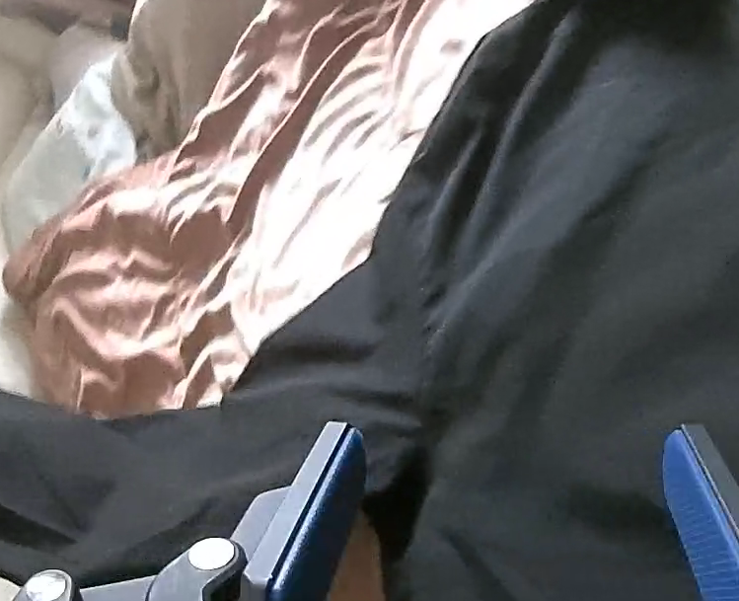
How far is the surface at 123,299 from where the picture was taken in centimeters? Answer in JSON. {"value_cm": 80.9}
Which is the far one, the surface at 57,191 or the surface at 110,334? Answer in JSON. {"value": "surface at 57,191"}
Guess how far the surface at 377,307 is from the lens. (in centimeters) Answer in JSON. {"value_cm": 34.5}
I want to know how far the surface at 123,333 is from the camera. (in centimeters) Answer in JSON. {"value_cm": 79.8}
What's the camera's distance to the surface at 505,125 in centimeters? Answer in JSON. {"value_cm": 30.6}
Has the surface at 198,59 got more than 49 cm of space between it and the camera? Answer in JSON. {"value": true}
